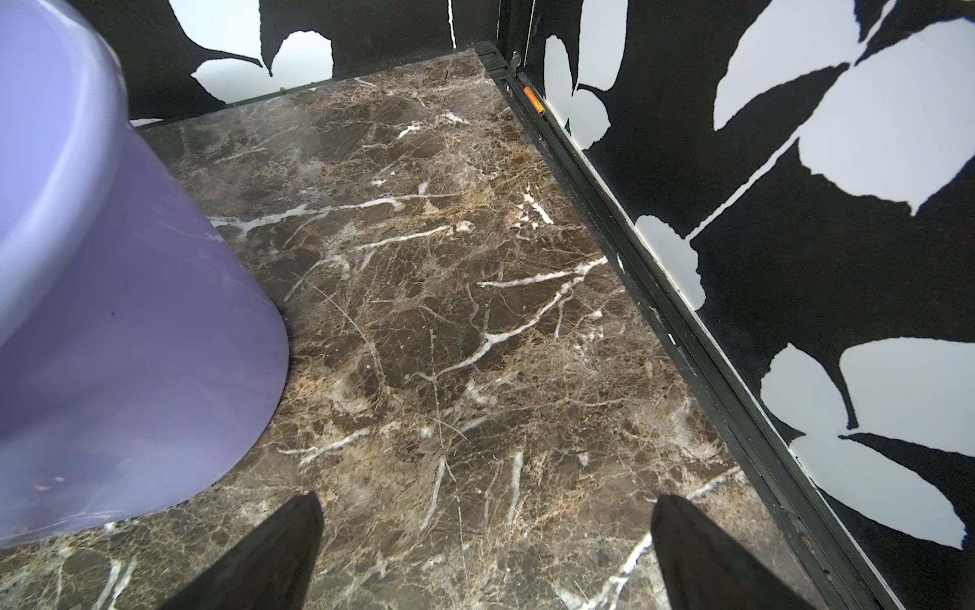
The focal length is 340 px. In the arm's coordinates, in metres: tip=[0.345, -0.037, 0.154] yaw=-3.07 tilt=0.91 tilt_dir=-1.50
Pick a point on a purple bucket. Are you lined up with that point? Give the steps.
Purple bucket: at (143, 339)
Spot straight below the gripper: (482, 496)
Offset right in the image ~ -0.133 m
Offset up in the image ~ 0.052 m
Image right, in the arm's axes = (cos(yaw), sin(yaw)) = (cos(-3.07), sin(-3.07)) = (-0.997, -0.072)
Image up, in the arm's axes = (-sin(yaw), cos(yaw)) = (0.072, -0.997)
Move = offset right * image right + offset up * image up = -0.133 * (-0.997, -0.072) + 0.052 * (0.072, -0.997) = (0.136, -0.042) m
Goal = tip + move = (0.345, -0.037) + (0.136, -0.042) = (0.481, -0.079) m
Length of the move = sqrt(0.136**2 + (-0.042)**2) = 0.142 m
Lined up (within 0.02 m)? 0.142 >= 0.02, so no
